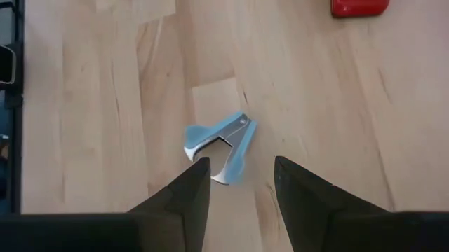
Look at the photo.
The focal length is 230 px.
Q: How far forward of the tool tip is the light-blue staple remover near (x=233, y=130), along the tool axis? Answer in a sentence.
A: Looking down the gripper's axis, the fingertips are behind the light-blue staple remover near (x=233, y=130) by 6.5 centimetres.
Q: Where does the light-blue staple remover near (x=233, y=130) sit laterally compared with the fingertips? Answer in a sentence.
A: For the fingers to line up with the light-blue staple remover near (x=233, y=130), the hand should shift 0.3 centimetres left.
